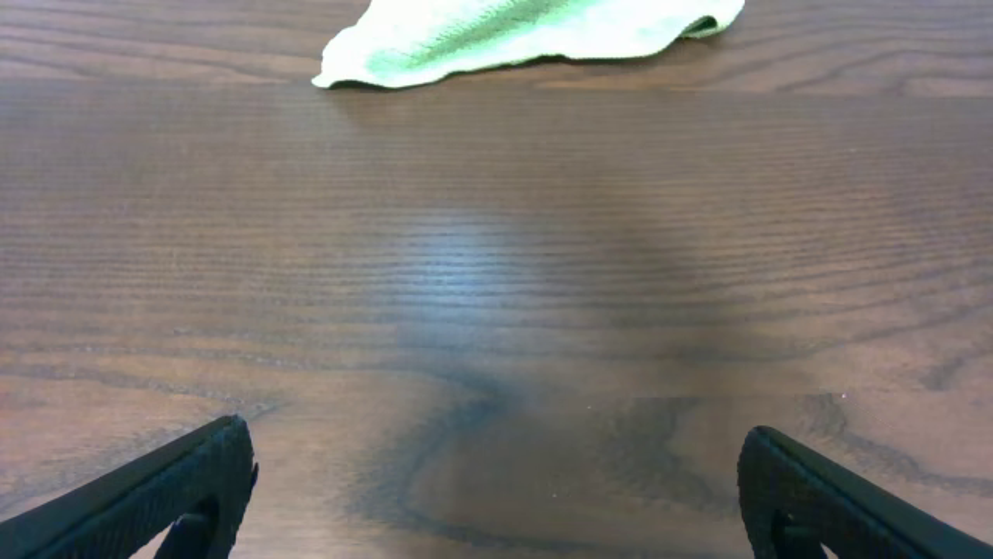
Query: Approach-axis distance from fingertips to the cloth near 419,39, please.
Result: 23.0 centimeters
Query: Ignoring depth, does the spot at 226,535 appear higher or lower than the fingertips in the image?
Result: lower
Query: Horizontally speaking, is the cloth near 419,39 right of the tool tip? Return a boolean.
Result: false
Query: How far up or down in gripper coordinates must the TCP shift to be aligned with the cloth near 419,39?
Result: up 7.6 centimeters
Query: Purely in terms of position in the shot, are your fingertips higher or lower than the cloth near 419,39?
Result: lower
